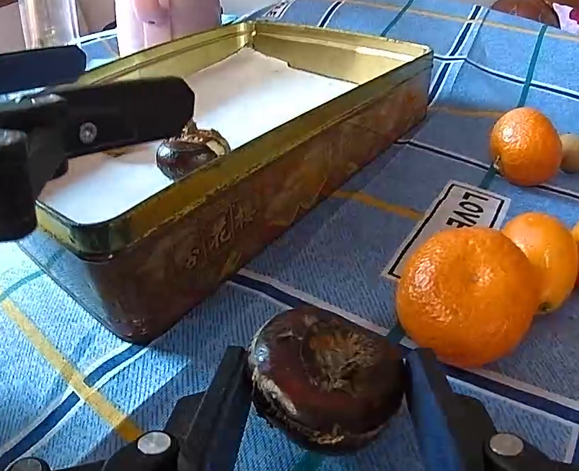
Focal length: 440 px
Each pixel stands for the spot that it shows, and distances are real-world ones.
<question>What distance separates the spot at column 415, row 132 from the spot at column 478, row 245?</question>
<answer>approx. 18.4 cm</answer>
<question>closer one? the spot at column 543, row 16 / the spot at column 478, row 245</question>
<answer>the spot at column 478, row 245</answer>
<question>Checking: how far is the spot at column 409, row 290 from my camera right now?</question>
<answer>approx. 13.6 cm</answer>
